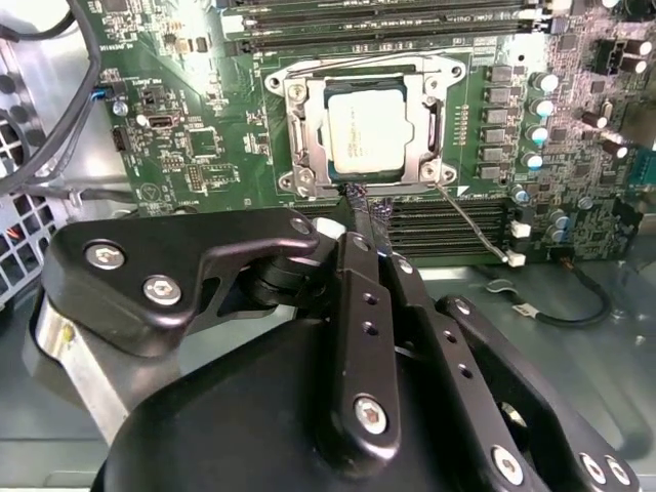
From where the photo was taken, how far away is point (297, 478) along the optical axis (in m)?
0.06

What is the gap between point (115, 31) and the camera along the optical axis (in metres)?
0.20

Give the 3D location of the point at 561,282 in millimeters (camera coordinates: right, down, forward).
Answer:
(141, 23, 243)

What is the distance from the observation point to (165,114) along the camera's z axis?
0.721ft

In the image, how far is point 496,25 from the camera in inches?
7.61

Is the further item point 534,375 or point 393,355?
point 534,375

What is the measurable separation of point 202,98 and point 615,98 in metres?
0.22

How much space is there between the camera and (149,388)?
0.07m

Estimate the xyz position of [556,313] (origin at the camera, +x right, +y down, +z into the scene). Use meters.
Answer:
(0.126, 0.038, 0.222)

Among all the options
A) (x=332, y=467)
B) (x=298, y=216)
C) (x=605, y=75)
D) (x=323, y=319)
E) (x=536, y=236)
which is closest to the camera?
(x=332, y=467)

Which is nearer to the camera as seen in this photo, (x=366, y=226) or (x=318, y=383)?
(x=318, y=383)

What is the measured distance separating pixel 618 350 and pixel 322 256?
16.9cm

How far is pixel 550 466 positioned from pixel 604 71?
7.74 inches

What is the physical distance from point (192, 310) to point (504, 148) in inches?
8.08

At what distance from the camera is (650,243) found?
22.6 centimetres

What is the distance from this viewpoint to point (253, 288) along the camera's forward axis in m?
0.11

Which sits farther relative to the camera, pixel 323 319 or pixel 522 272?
pixel 522 272

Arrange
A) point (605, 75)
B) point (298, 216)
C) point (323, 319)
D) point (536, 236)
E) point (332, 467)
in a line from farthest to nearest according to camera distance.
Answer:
point (536, 236) > point (605, 75) > point (298, 216) > point (323, 319) > point (332, 467)

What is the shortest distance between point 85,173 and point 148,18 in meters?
0.11

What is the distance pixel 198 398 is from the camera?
60mm

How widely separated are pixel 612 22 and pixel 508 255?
12.7 centimetres

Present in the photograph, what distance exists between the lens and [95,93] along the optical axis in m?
0.20

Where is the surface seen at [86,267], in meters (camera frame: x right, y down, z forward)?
(-0.040, 0.004, 0.068)
